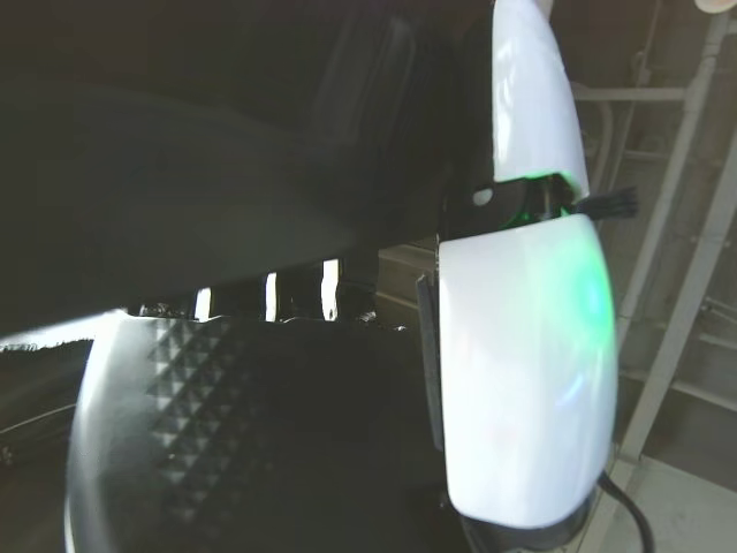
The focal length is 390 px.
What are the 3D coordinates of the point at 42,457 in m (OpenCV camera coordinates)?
(-0.476, 0.217, 0.520)

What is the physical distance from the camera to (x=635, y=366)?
2084mm

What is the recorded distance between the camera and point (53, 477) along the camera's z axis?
505 millimetres

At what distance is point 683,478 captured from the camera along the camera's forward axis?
225.0 centimetres

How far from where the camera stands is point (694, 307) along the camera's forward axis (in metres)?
1.841

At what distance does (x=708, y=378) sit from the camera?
2015 mm

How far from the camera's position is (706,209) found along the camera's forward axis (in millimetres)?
1698

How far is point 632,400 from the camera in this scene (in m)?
2.129

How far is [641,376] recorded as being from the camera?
2073 mm

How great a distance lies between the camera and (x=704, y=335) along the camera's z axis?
195.5 centimetres

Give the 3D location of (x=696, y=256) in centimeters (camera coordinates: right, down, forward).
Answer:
(149.4, -22.5, 177.1)
